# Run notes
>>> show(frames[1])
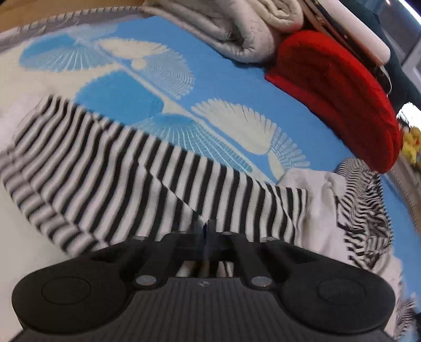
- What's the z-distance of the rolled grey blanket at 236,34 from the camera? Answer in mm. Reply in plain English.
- About 481 mm.
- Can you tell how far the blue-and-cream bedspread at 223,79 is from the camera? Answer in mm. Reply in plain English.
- 417 mm.
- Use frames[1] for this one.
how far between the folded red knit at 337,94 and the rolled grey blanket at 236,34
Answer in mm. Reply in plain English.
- I'd say 364 mm.
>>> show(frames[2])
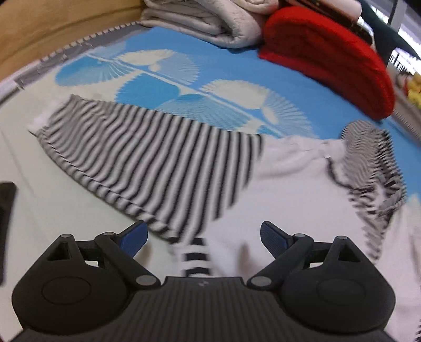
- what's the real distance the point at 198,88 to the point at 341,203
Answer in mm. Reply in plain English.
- Around 358 mm, point to point.
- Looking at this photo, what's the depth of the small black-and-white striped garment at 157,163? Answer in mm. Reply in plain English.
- I'd estimate 259 mm.
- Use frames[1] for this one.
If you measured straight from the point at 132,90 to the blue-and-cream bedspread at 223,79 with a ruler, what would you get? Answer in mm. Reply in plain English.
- Roughly 232 mm.
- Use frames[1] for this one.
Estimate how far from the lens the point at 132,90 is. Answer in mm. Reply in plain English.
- That's 274 mm.
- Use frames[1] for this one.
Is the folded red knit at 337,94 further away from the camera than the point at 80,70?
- yes
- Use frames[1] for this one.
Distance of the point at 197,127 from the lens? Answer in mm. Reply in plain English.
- Depth: 280 mm.
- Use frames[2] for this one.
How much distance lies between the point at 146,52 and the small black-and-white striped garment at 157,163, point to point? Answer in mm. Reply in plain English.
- It comes to 443 mm.
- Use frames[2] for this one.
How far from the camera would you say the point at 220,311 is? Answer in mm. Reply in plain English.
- 46 mm from the camera.
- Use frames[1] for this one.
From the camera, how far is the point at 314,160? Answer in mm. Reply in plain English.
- The camera is 376 mm from the point at 314,160.
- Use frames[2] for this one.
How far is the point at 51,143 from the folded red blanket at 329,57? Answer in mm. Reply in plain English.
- It's about 788 mm.
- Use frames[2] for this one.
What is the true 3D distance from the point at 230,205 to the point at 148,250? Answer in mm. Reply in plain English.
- I'd say 110 mm.
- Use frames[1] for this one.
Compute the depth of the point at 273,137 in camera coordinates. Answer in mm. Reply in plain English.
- The depth is 350 mm.
